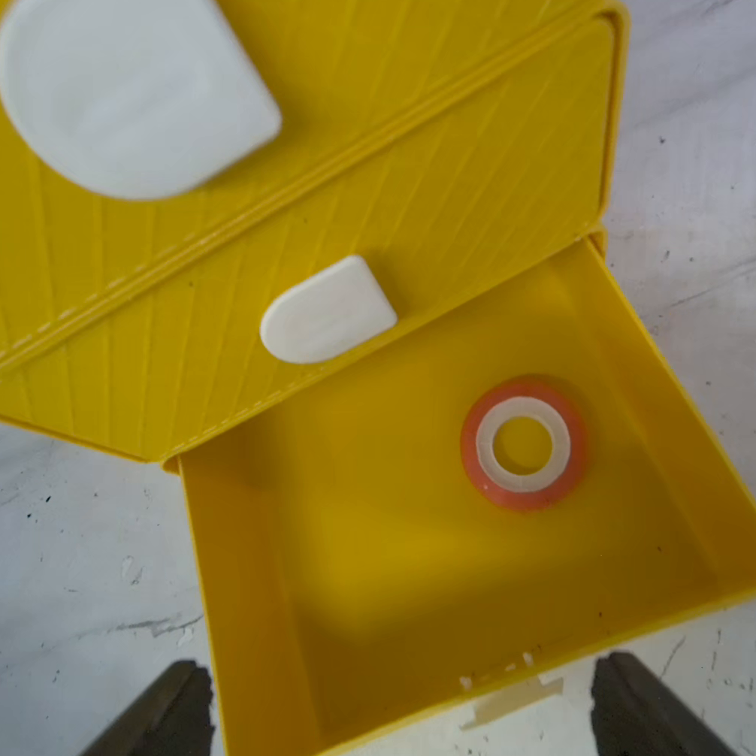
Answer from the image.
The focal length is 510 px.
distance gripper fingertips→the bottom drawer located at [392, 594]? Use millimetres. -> About 135 millimetres from the bottom drawer located at [392, 594].
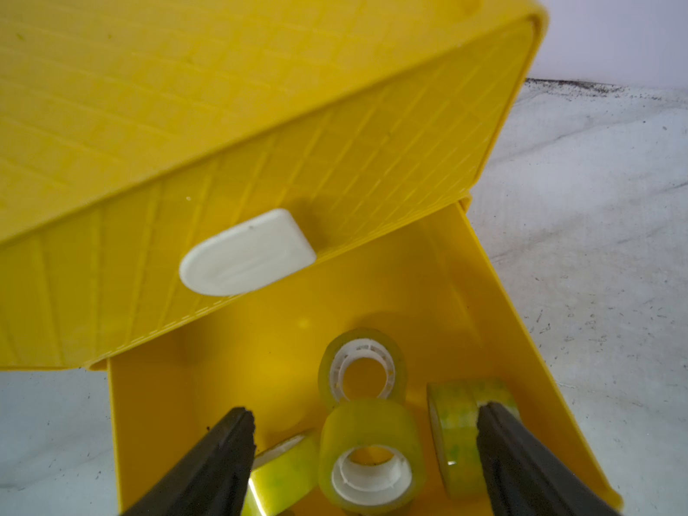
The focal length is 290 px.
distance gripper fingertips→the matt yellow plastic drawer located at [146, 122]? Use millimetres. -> About 99 millimetres from the matt yellow plastic drawer located at [146, 122].
